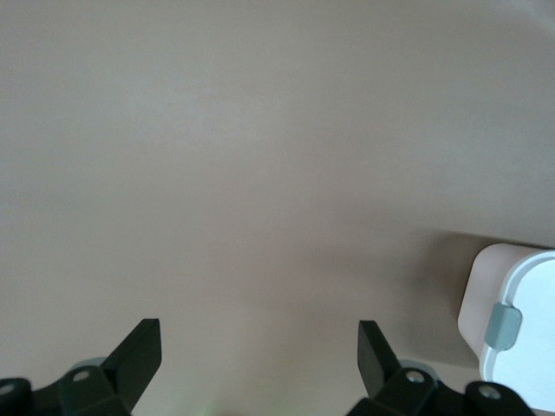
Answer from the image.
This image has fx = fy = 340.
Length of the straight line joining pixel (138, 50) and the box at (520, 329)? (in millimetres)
It comes to 742 mm.
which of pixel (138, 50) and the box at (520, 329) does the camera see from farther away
Pixel (138, 50) is farther.
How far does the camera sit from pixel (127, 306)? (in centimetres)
I'd say 65.8 cm.
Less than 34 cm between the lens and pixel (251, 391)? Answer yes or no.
no
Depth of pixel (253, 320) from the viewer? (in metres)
The camera is 0.650 m from pixel (253, 320).
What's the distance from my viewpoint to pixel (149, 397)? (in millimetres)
It's about 690 mm away.
